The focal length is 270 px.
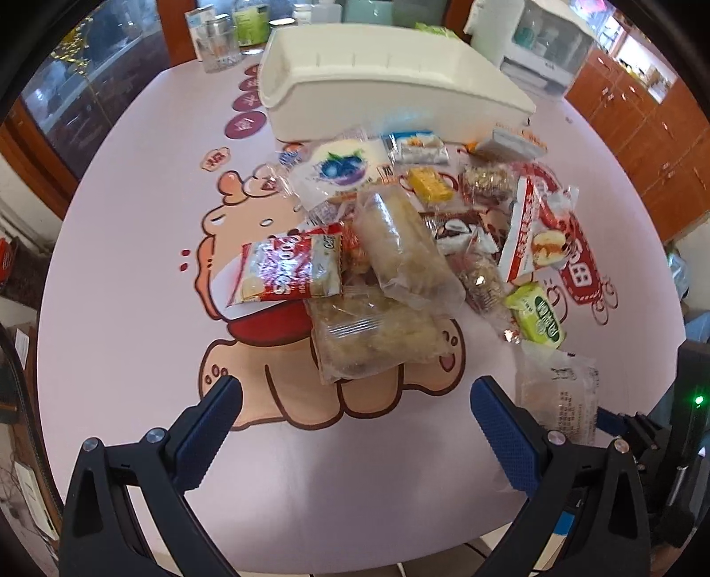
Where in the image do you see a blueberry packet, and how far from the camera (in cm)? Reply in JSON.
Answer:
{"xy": [342, 168], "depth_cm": 18.4}

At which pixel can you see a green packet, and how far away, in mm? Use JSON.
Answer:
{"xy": [539, 314], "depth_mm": 194}

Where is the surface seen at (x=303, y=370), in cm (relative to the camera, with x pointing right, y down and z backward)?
(-3.5, 4.9, -18.8)

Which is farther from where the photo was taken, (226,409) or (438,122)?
(438,122)

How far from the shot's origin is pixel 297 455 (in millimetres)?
168

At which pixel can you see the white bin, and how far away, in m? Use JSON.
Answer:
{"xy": [391, 88], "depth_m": 0.198}

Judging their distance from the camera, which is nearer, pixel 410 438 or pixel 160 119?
pixel 410 438

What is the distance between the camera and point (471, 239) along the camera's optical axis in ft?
0.683

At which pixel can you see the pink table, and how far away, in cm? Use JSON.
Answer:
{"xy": [133, 274], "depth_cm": 19.9}

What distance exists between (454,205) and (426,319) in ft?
0.464

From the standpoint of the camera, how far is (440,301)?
6.42 inches

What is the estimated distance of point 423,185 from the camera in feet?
0.743

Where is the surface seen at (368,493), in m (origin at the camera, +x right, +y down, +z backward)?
(0.011, 0.140, -0.162)

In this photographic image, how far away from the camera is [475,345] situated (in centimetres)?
20.3

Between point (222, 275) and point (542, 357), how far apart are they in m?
0.264

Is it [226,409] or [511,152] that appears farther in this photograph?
[511,152]

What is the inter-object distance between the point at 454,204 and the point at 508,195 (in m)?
0.059

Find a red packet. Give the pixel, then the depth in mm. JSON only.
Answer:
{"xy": [289, 270], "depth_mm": 179}

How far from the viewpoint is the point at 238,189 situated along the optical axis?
0.234 metres

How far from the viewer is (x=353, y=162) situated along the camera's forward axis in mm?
186

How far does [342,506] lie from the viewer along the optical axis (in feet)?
0.516

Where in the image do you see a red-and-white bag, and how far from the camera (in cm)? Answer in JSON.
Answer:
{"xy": [533, 230], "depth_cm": 19.0}

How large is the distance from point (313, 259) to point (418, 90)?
196 mm
